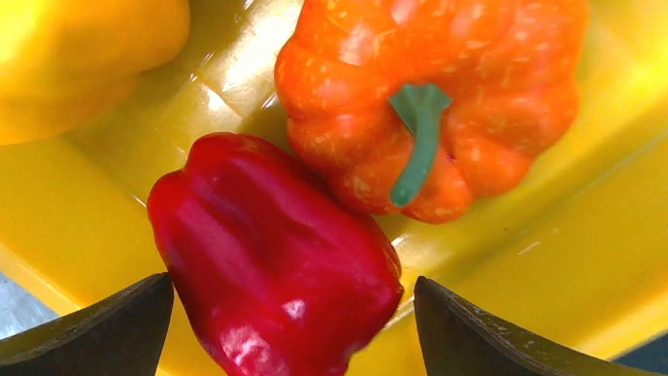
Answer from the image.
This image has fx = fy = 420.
Estimate the left/right move needed to align the gripper with the yellow pepper at (15, 70).
a. 6 centimetres to the left
b. 6 centimetres to the right
=> a
How far away from the fingertips is the red pepper at (283, 262)?
a. 6 centimetres
b. 10 centimetres
c. 3 centimetres
d. 16 centimetres
=> c
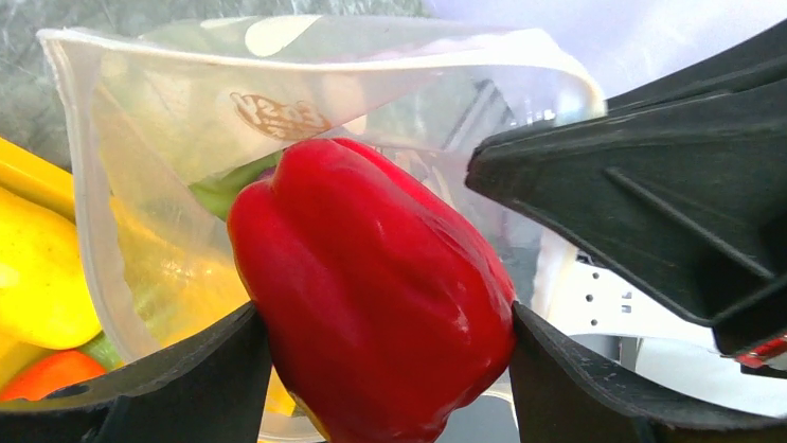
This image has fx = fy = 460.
Estimate the left/right move needed to align the gripper with the yellow pepper at (29, 301).
a. 17 centimetres to the right
b. 17 centimetres to the left
=> b
How far away from the fingertips is the red pepper at (375, 276)?
a. 7 centimetres
b. 4 centimetres
=> b
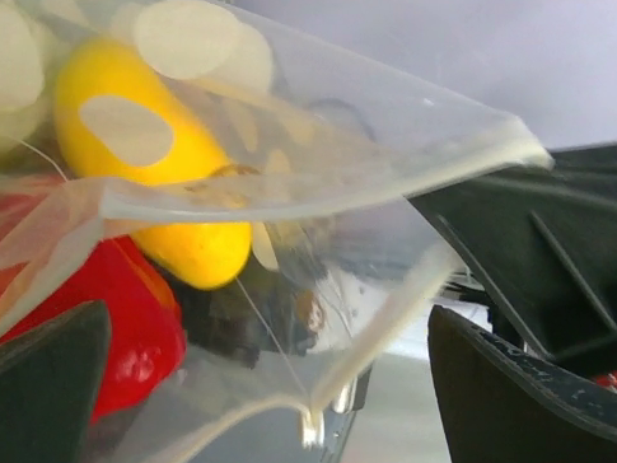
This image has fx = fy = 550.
Estimate the left/right move needed to align the gripper with the red tomato.
a. 5 centimetres to the right
b. 5 centimetres to the left
=> b
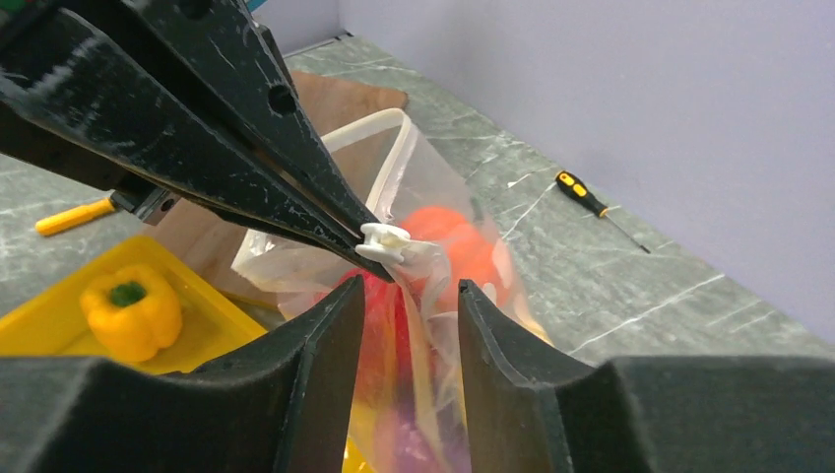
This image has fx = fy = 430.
Estimate the left/right move needed to align the gripper with the yellow pepper.
a. 25 centimetres to the left
b. 25 centimetres to the right
=> a
